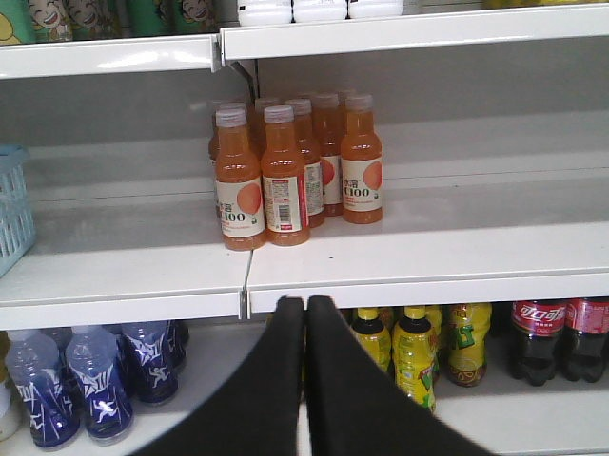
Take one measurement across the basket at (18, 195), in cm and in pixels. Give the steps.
True size: about 16.9 cm
Endpoints: (18, 145), (18, 261)
Size in pixels = 261 - 145 = 116 px
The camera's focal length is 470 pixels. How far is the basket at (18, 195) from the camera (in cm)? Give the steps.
Depth = focal length * true size / size in pixels = 470 * 16.9 / 116 = 68.5 cm
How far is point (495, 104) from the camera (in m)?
0.841
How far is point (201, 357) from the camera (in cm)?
92.7
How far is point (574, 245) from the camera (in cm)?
63.5
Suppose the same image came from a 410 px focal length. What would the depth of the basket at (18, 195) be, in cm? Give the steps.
Depth = focal length * true size / size in pixels = 410 * 16.9 / 116 = 59.7 cm
